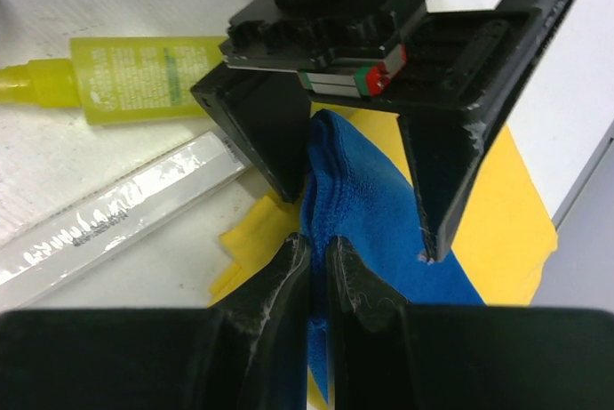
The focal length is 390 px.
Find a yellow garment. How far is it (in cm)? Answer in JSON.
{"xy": [506, 237], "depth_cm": 35.2}
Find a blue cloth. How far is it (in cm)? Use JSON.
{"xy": [376, 228], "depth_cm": 21.8}
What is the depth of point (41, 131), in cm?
19.8
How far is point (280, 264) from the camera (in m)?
0.107
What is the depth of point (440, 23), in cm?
13.0
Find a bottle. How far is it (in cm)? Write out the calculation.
Location: (127, 77)
Opposite edges: (94, 38), (94, 123)
Apparent size = 123 - 38 = 85 px
Physical size ~ 4.0 cm
Depth = focal length * physical size / apparent size = 390 * 4.0 / 85 = 18.4 cm
